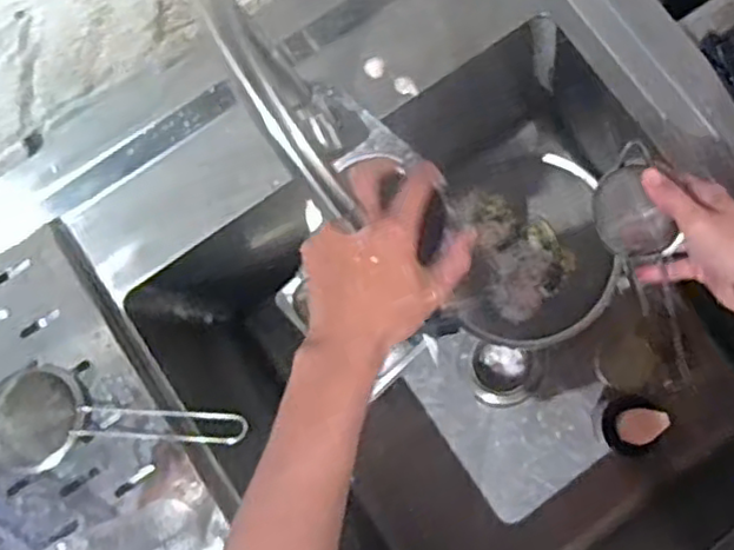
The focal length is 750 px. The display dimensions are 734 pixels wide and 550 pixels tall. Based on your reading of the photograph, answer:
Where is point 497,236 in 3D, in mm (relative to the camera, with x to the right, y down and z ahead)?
(172, -50, 952)

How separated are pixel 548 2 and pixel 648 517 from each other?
0.63 meters

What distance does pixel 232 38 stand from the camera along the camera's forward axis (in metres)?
0.43

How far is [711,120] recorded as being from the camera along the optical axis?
638 mm

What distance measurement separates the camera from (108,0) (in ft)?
2.30

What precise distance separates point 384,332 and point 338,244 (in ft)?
0.21

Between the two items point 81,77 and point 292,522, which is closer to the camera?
point 292,522

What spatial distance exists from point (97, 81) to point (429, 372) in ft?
1.63

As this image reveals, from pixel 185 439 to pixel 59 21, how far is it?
1.230 feet

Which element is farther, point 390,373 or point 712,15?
point 390,373

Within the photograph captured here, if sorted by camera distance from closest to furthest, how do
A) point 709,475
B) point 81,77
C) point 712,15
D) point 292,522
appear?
point 292,522 → point 712,15 → point 81,77 → point 709,475

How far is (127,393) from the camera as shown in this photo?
28.30 inches

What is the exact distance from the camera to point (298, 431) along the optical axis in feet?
1.53

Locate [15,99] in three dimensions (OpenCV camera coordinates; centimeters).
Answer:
(-31.2, -16.5, 76.4)

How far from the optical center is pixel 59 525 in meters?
0.71

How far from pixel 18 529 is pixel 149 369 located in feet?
0.50

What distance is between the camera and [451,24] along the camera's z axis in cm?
72.9

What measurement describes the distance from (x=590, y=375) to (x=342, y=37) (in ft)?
1.70

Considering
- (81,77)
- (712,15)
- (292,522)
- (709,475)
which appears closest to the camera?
(292,522)

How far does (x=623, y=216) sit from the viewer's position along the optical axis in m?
0.57

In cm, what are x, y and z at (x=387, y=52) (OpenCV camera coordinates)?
(2.3, -22.1, 73.8)

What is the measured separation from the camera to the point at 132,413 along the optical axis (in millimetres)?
707

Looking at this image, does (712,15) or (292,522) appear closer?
(292,522)
